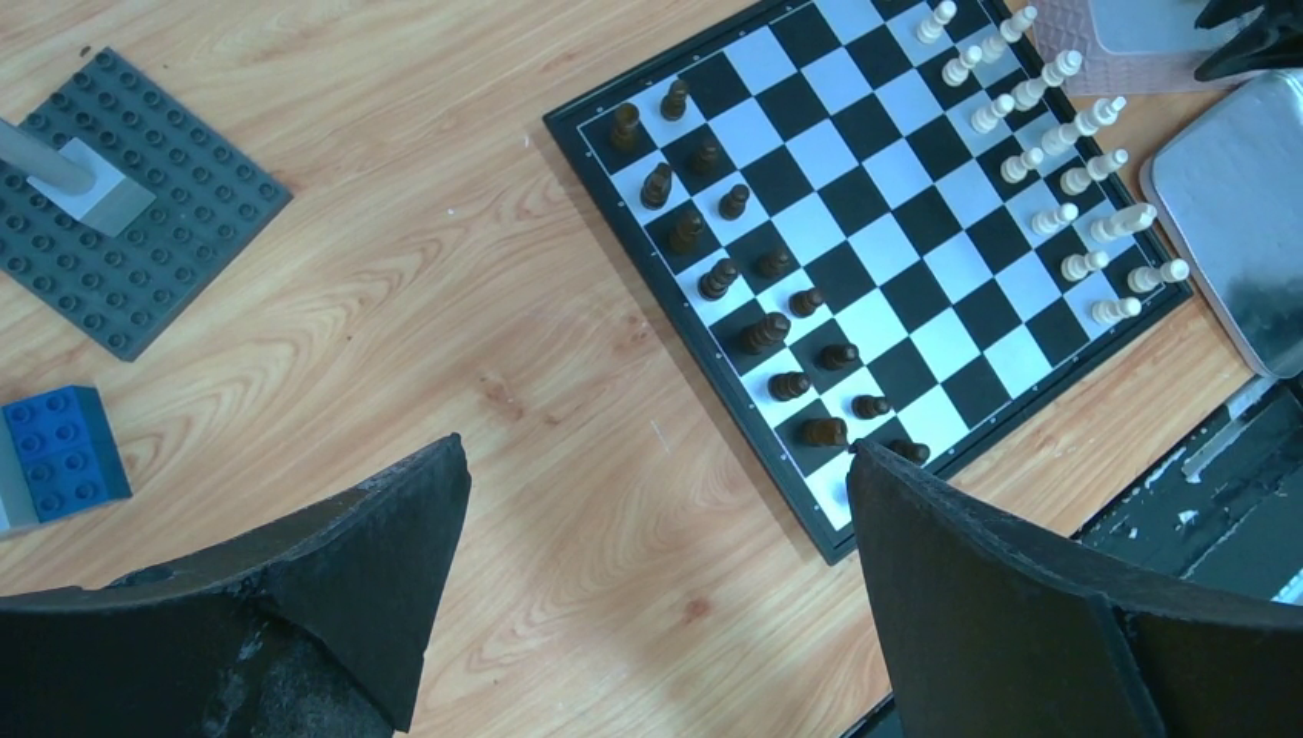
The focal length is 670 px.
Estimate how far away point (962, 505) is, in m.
0.105
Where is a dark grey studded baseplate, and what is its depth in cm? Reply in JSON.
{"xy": [120, 283], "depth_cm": 36.0}
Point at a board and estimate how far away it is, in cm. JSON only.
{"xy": [830, 111], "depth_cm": 42.1}
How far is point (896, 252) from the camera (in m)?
0.417
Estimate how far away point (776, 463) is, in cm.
39.2
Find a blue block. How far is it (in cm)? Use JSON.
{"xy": [56, 422], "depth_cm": 33.8}
